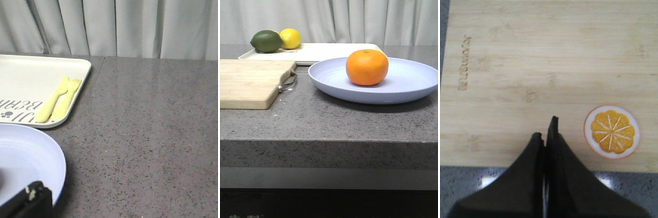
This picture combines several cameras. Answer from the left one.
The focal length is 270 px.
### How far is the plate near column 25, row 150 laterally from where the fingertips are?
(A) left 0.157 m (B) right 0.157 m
A

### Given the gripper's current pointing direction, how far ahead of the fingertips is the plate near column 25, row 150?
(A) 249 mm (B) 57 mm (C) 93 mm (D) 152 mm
A

